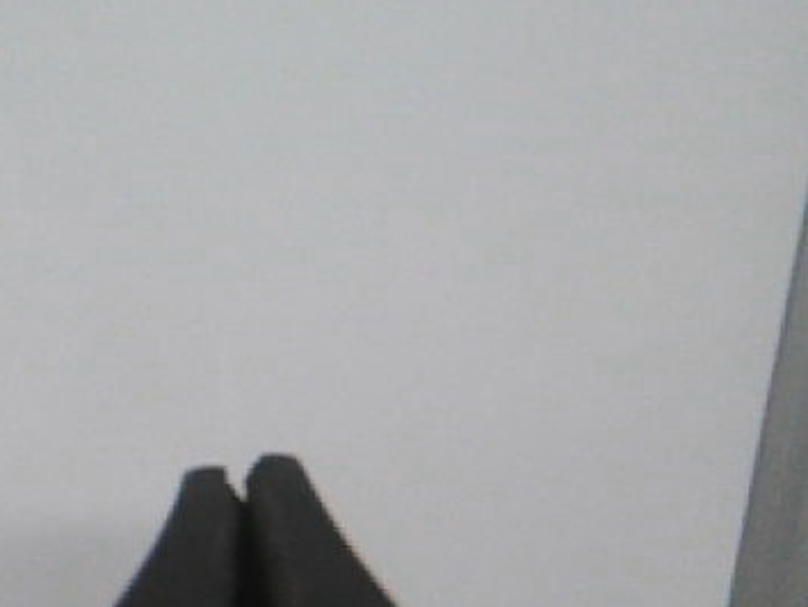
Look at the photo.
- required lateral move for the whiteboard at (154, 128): Left
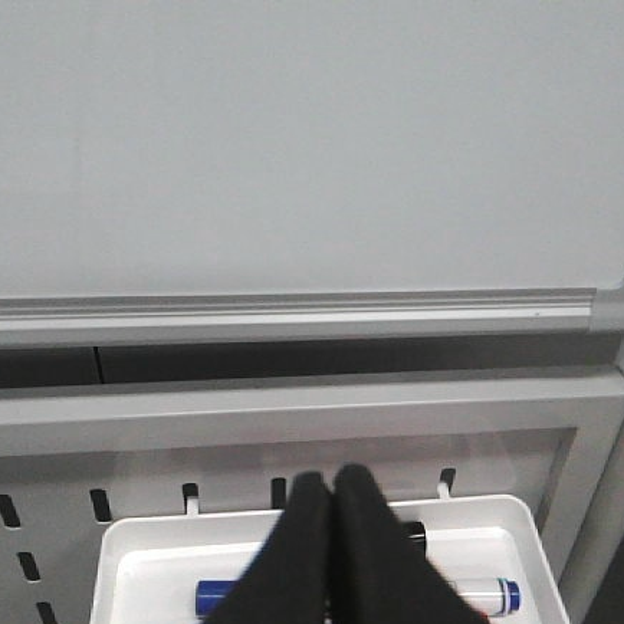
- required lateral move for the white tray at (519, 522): Right
